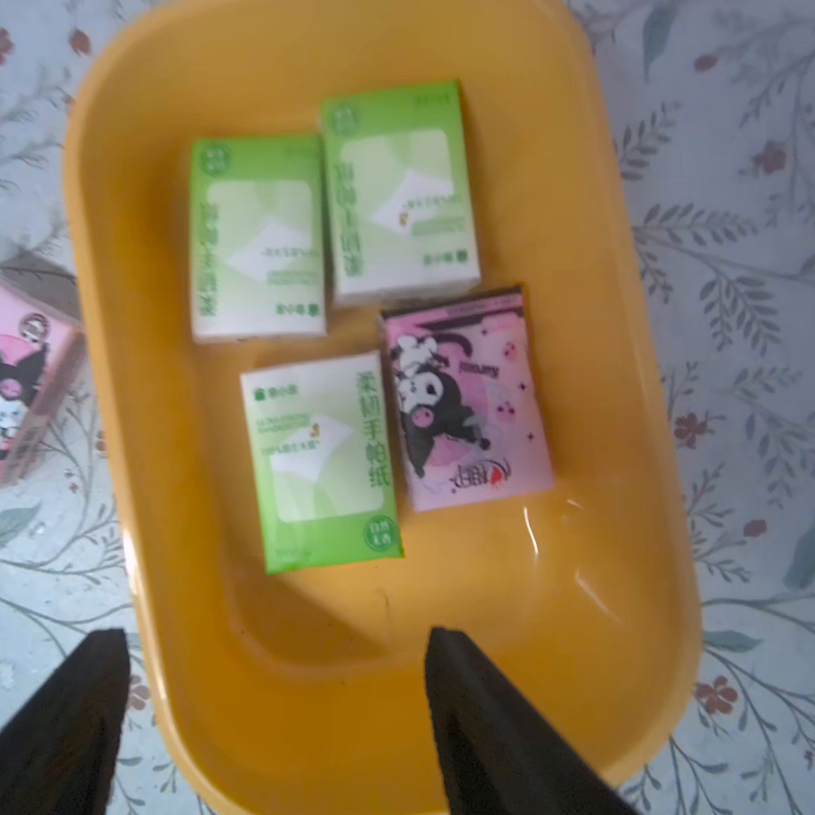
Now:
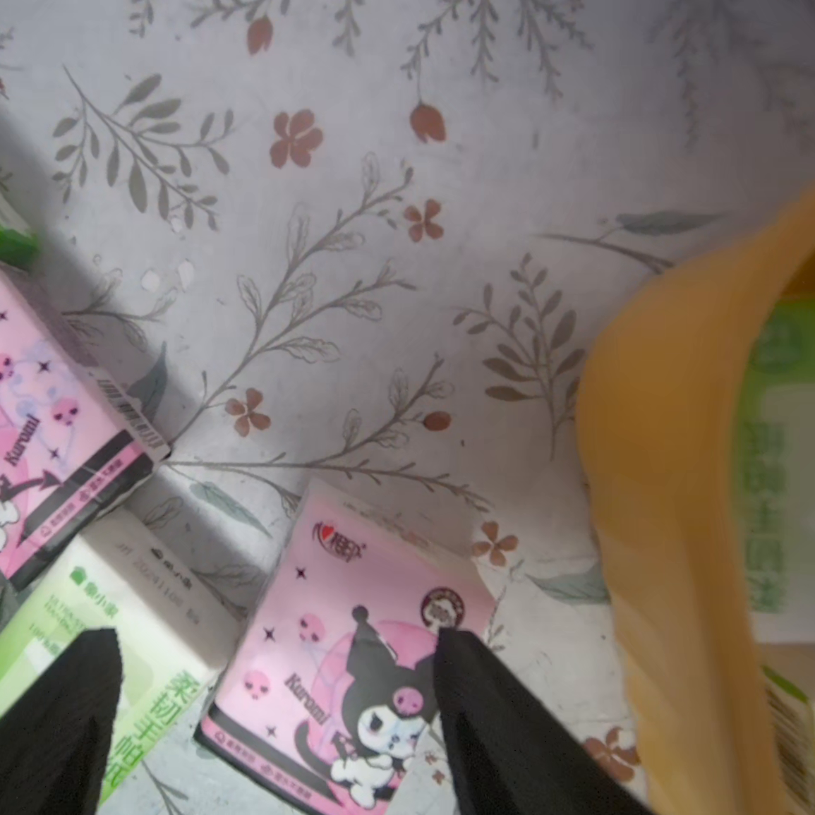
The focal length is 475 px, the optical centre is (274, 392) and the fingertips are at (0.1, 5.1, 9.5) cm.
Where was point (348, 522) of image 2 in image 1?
out of view
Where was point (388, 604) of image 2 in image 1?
[0, 323]
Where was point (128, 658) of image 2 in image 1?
out of view
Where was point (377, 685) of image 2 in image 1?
out of view
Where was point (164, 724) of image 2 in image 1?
out of view
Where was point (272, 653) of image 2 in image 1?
out of view
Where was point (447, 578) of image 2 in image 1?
[39, 309]
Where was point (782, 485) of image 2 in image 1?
[216, 240]
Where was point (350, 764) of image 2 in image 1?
out of view
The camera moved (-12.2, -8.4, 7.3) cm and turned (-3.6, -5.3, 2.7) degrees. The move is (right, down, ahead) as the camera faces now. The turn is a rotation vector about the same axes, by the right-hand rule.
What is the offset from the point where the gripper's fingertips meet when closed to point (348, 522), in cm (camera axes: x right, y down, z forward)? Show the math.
Match in image 1: out of view, so can't triangulate
Depth by eye ≈ 12.6 cm
Right of the camera ≈ 2.0 cm
Down from the camera ≈ 3.2 cm
From the fingertips = (right, down, depth) - fingertips = (2.0, 3.2, 12.6) - (0.1, 5.1, 9.5) = (1.9, -1.9, 3.1) cm
Is that point where the fingertips would close? no
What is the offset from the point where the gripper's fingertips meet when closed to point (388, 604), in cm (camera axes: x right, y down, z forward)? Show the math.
Match in image 1: (0, 323)
Lens distortion: small
Without the rotation = (0, 323) rotated by (3.6, 5.3, -2.7) degrees = (50, 308)
Shift in x = 50 - 388 = -338 px
Pixels from centre = 50 - 274 = -224 px
Depth = (focal length · move right - pixels from centre · move ahead) / shift = (475 · (-12.2) - (-224) · 7.3) / (-338) = (-5795 - (-1635.2)) / (-338) = -4159.8 / (-338) = 12.3 cm
Right of the camera ≈ 3.0 cm
Down from the camera ≈ 5.1 cm
From the fingertips = (right, down, depth) - fingertips = (3.0, 5.1, 12.3) - (0.1, 5.1, 9.5) = (2.9, 0.0, 2.8) cm
Is that point where the fingertips would close? no
